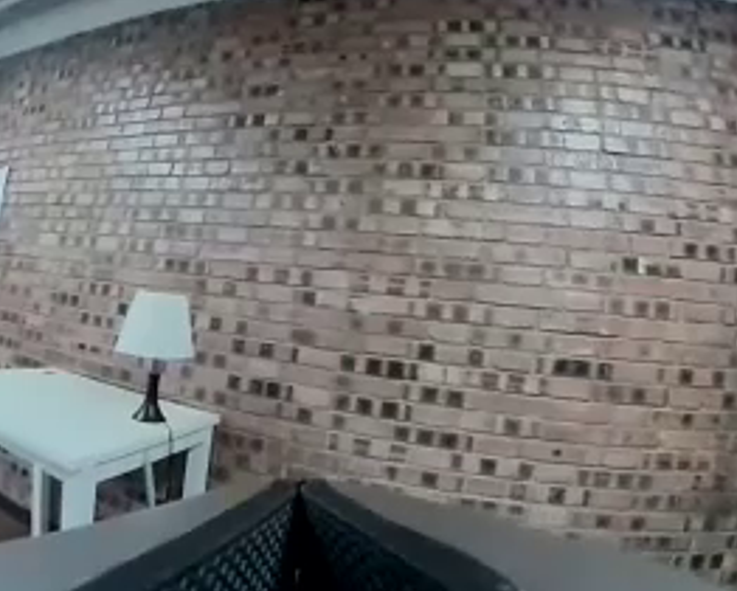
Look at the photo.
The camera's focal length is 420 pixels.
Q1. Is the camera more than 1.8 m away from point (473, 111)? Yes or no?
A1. no

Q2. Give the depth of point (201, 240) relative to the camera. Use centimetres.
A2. around 135.9 cm

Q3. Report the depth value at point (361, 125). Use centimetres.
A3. around 131.7 cm

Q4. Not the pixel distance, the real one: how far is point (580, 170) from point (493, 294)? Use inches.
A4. around 18.2 in

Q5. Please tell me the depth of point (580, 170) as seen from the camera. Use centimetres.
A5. around 120.1 cm

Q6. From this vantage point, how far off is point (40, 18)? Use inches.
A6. around 65.8 in

